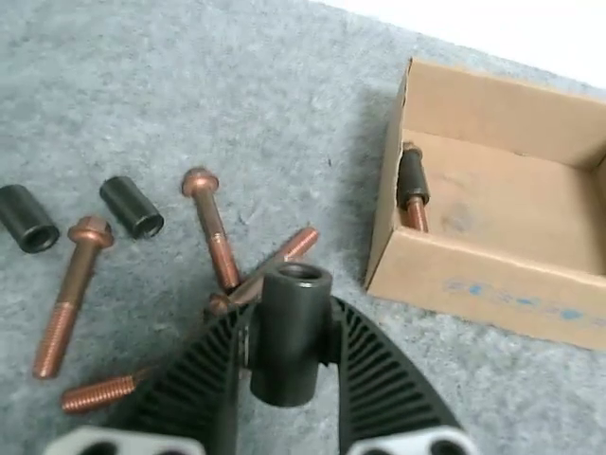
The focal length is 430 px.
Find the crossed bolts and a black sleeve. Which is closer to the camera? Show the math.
Crossed bolts: pixel (214, 228), depth: about 21.8 cm
Black sleeve: pixel (284, 341), depth: about 11.4 cm
Compare the depths: 11.4 < 21.8
Answer: black sleeve
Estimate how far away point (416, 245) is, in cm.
17.8
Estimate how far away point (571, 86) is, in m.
0.381
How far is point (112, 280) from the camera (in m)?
0.200
